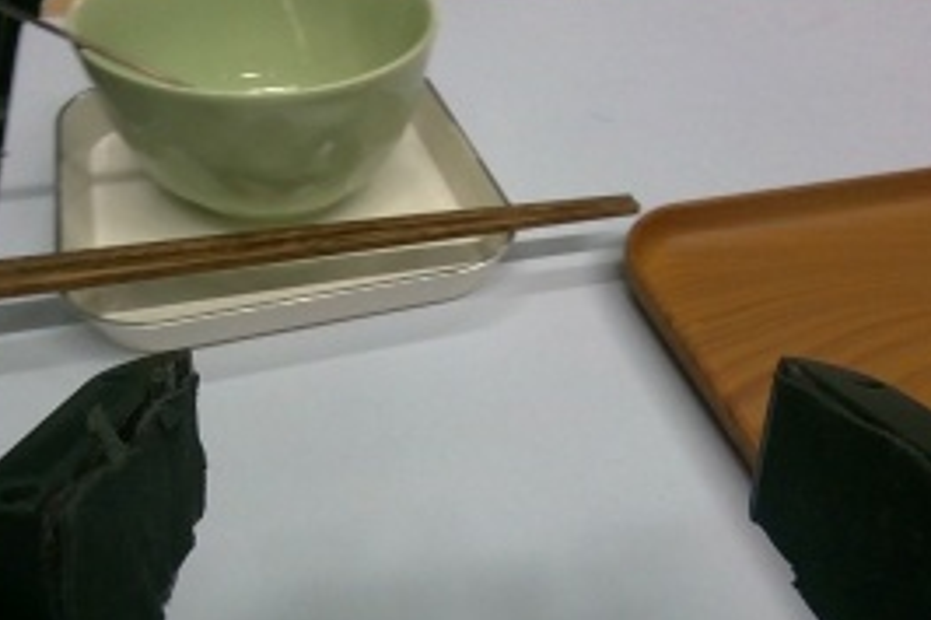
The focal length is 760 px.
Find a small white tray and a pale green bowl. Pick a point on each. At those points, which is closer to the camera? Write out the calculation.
Small white tray: at (201, 310), depth ≈ 24.7 cm
Pale green bowl: at (288, 36), depth ≈ 30.6 cm
Compare the depths: 24.7 < 30.6
Closer to the camera: small white tray
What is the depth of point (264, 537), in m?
0.194
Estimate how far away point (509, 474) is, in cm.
21.1
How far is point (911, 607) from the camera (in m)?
0.073
